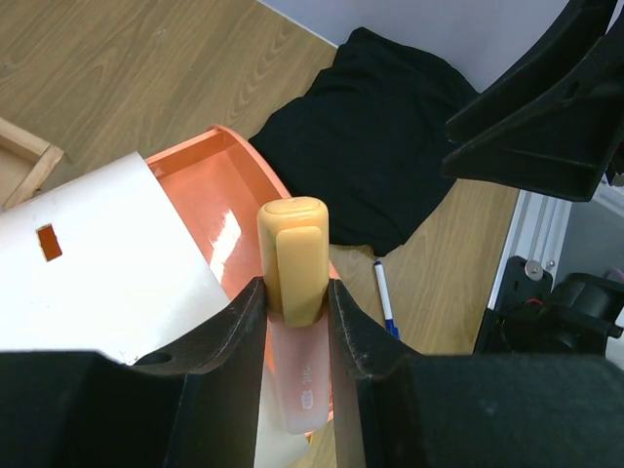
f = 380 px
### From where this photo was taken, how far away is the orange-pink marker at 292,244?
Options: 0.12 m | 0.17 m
0.12 m

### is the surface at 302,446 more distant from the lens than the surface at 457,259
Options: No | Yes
No

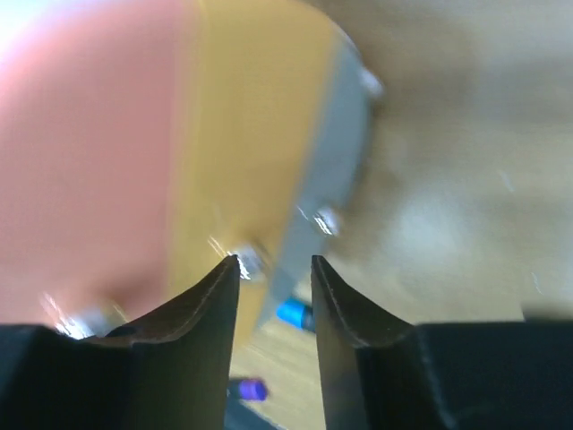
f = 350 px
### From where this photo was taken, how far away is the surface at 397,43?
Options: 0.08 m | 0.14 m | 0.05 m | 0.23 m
0.23 m

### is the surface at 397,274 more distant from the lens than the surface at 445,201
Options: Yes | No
Yes

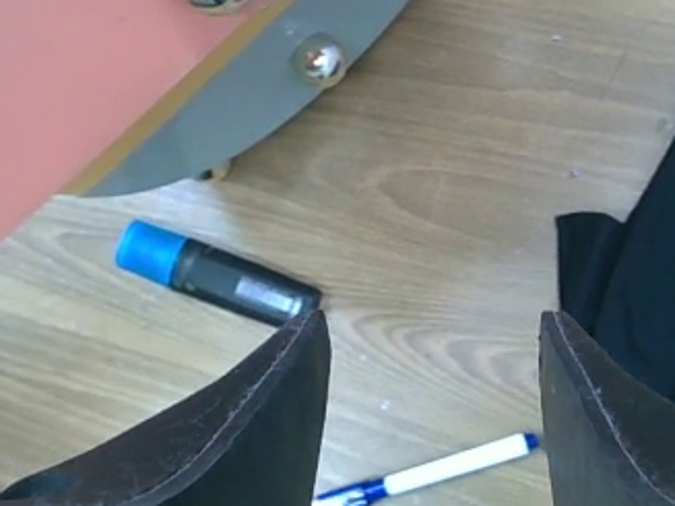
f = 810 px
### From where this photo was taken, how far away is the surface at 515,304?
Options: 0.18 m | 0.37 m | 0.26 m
0.37 m

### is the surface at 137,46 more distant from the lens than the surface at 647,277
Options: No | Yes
No

